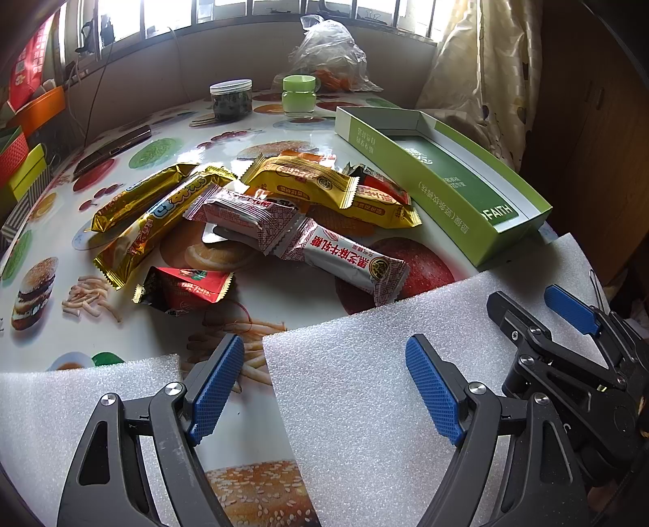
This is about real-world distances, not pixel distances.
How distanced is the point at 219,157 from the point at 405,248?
0.709ft

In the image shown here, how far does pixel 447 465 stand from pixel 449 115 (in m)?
0.76

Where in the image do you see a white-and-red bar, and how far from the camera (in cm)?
[345,260], 13.6 cm

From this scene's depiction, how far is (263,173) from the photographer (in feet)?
0.52

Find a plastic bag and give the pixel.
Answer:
(329,53)

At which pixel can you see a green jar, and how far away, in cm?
(299,95), 30.6 cm

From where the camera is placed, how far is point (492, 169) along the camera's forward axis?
0.779ft

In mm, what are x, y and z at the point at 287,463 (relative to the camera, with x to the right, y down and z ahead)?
(-16, 85, 87)

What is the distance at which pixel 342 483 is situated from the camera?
77 millimetres

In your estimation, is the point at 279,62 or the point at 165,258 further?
the point at 279,62

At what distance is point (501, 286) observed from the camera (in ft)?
0.48

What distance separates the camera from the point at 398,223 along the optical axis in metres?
0.17

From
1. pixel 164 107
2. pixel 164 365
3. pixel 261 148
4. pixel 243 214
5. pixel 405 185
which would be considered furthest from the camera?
pixel 164 107

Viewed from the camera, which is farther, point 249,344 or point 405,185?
point 405,185

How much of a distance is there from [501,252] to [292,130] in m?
0.28

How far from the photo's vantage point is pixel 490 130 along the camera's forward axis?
1.594 ft

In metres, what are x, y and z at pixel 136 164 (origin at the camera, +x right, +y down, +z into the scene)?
(-0.247, -0.143, 0.238)

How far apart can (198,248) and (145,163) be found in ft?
0.68

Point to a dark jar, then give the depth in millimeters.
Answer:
(231, 99), 306 millimeters

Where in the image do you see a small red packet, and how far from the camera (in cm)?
(187, 288), 11.5 cm

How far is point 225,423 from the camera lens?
0.10 meters

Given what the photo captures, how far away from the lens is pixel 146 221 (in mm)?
138
